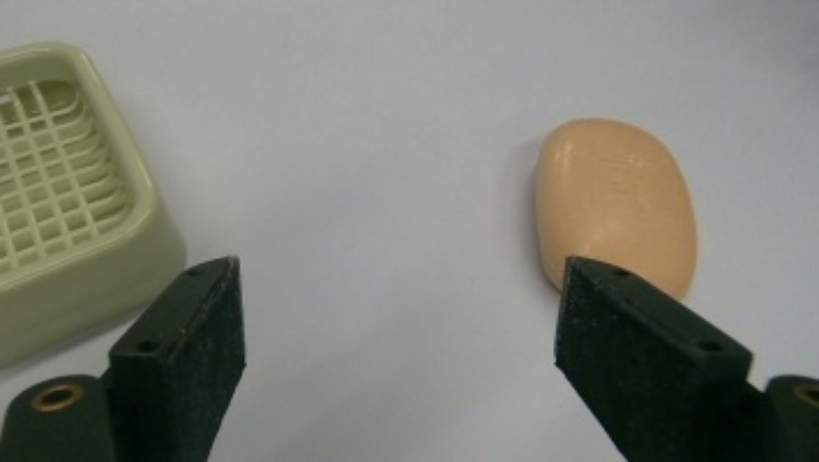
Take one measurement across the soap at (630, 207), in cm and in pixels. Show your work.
True size ≈ 5.6 cm
Edges: (536, 207), (693, 207)
Apparent size = 693 − 536 = 157 px
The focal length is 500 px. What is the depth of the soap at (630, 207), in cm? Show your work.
Distance = focal length × true size / apparent size = 500 × 5.6 / 157 = 17.8 cm
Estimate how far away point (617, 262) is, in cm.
17.0
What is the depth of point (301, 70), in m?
0.255
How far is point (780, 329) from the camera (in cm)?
17.9
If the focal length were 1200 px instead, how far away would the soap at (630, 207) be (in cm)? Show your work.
Distance = focal length × true size / apparent size = 1200 × 5.6 / 157 = 42.8 cm
